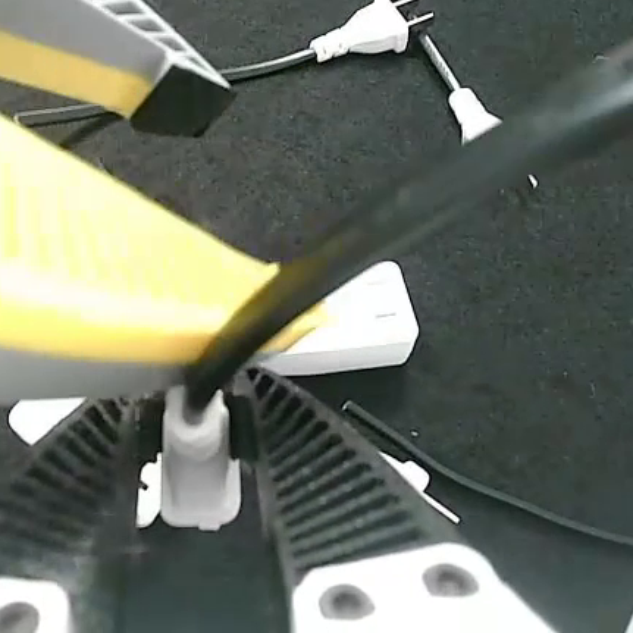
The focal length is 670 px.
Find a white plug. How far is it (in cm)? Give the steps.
Pixel: (378, 30)
Opposite edges: (357, 11), (384, 51)
Apparent span = √((384 - 357)² + (51 - 11)²) = 48 px
Real span ≈ 2.1 cm
Depth = focal length × real span / apparent span = 670 × 2.1 / 48 = 29.3 cm
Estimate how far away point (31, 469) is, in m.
0.091
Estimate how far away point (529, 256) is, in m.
0.242
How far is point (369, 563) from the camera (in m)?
0.076
